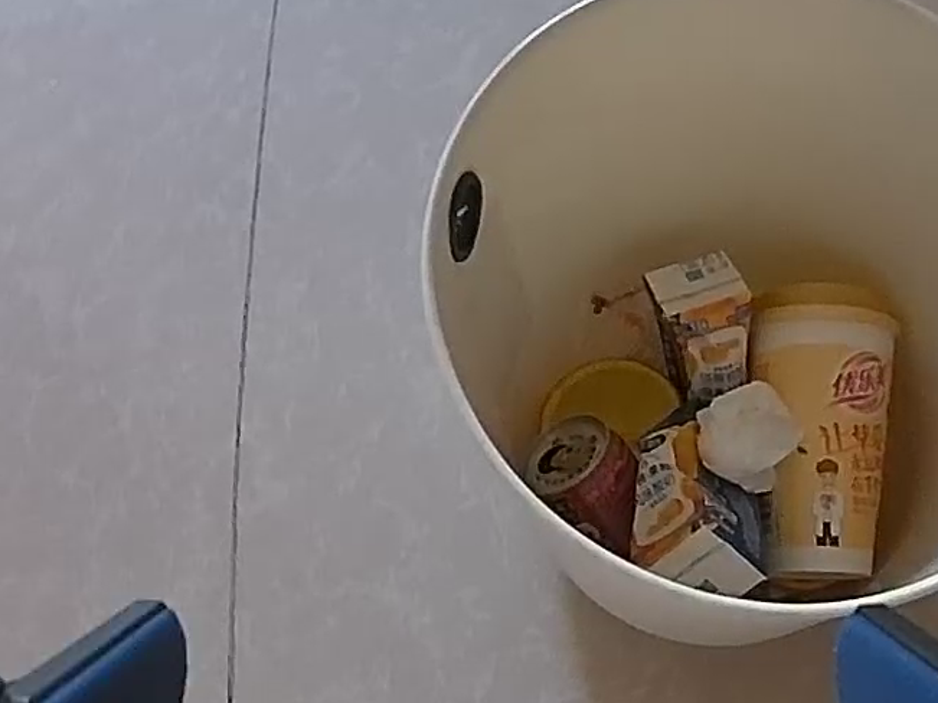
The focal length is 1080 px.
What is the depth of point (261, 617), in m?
0.515
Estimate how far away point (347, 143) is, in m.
0.609
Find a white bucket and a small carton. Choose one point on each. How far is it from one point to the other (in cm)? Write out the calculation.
White bucket: at (824, 85), depth ≈ 40.6 cm
Small carton: at (705, 300), depth ≈ 47.8 cm
Offset in the image plane ≈ 9.0 cm
Depth offset = 47.8 - 40.6 = 7.2 cm
Distance = √(offset in the image plane² + depth offset²) = √(9.0² + 7.2²) = 11.5 cm
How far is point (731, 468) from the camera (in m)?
0.456
